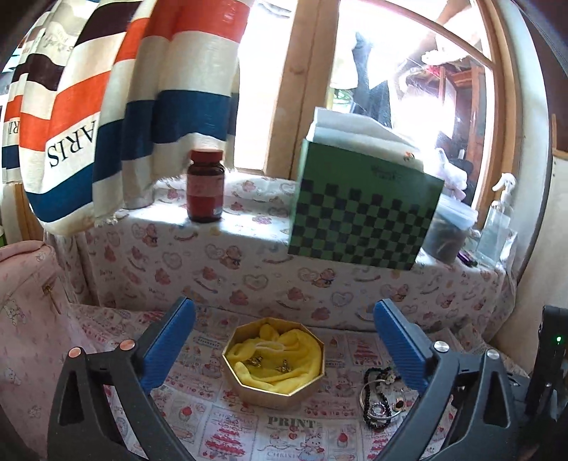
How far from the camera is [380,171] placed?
210mm

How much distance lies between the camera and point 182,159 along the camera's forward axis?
9.96 inches

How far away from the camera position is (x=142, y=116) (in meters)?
0.17

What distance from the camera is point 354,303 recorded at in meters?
0.32

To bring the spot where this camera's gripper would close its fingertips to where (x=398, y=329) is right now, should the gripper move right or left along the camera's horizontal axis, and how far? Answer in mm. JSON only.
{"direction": "right", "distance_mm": 50}

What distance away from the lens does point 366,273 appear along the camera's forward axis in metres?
0.30

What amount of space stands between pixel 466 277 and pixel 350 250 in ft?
0.89

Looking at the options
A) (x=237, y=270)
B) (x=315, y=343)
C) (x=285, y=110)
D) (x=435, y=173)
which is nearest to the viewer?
(x=315, y=343)

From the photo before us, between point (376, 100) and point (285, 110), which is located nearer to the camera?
point (285, 110)

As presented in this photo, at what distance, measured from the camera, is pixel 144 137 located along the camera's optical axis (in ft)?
0.61

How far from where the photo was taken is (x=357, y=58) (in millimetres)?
547

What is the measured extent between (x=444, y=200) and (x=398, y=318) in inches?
12.59

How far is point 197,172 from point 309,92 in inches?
10.15

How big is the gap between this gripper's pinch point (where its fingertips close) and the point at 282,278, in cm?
17.8

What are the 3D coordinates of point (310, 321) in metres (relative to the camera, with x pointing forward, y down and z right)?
(0.343, 0.140, 0.046)

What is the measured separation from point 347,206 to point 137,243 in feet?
1.03

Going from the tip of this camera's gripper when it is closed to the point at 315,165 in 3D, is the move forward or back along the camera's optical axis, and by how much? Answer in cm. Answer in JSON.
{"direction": "forward", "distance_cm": 8.3}

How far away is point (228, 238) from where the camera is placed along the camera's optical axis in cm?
28.6

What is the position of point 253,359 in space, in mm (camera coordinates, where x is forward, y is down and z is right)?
(244, 156, -37)

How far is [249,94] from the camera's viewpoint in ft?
1.18

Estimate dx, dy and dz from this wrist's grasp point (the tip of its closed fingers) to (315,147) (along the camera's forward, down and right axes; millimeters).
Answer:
(75, -126, 34)

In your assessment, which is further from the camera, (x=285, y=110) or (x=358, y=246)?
(x=285, y=110)

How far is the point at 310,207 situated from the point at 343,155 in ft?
0.22

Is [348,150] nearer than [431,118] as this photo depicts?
Yes

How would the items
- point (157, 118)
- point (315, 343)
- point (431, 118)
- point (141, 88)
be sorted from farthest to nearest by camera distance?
point (431, 118)
point (315, 343)
point (157, 118)
point (141, 88)

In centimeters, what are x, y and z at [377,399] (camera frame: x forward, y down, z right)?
(21.3, 22.0, 12.8)

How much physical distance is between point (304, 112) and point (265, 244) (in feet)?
0.85
